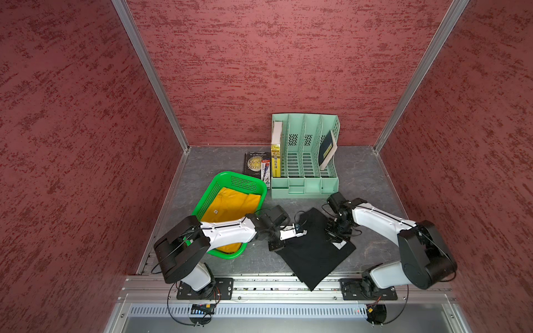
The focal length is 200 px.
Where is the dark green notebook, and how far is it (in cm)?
(328, 146), 102.8 cm
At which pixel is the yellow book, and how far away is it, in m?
(276, 143), 0.867 m
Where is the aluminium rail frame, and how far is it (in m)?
(278, 303), 0.745 m
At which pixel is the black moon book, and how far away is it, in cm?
(253, 159), 113.9 cm
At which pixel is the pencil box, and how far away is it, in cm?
(265, 164), 109.4 cm
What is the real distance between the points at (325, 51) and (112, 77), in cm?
80.9
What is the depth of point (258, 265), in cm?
81.3
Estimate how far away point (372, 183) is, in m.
1.075
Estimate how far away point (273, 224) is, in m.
0.670
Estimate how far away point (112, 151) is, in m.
0.700
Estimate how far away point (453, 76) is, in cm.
75.4
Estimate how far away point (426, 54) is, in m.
0.840
